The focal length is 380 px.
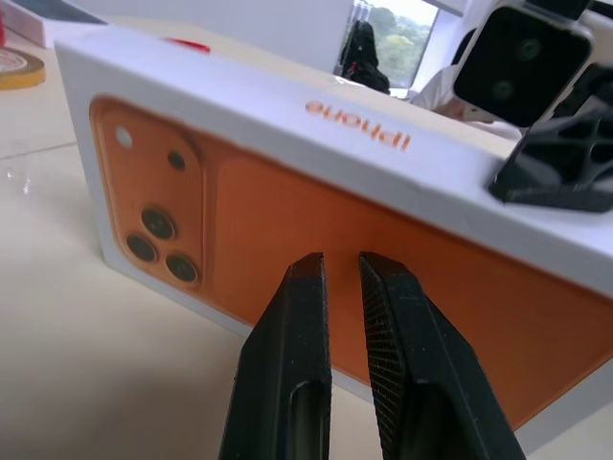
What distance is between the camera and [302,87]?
0.114 metres

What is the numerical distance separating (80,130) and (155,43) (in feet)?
0.121

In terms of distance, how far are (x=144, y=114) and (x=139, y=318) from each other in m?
0.079

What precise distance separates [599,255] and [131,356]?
0.140 m

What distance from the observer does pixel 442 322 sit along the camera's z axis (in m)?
0.069

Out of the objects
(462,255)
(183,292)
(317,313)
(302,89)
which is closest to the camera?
(317,313)

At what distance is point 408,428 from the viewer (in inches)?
2.44

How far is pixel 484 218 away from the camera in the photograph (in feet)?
0.278

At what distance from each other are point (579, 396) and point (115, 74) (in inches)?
6.10

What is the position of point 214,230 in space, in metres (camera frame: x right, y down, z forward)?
(-0.030, 0.000, 0.123)

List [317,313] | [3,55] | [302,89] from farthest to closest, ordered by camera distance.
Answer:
[3,55] > [302,89] > [317,313]

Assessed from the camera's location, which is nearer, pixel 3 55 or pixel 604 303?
pixel 604 303

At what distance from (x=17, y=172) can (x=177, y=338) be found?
0.146 metres

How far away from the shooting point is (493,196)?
0.087 metres

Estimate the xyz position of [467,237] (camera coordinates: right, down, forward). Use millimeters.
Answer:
(38, 1, 88)

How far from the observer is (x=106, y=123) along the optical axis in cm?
11.5

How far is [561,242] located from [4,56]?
16.87 inches

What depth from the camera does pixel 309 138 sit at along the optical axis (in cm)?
9.4

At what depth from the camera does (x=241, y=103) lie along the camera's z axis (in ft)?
0.325

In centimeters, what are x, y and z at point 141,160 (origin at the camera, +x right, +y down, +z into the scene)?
(-5.2, -2.2, 11.8)

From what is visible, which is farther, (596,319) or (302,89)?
(302,89)

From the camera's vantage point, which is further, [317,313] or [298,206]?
[298,206]

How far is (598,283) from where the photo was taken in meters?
0.083
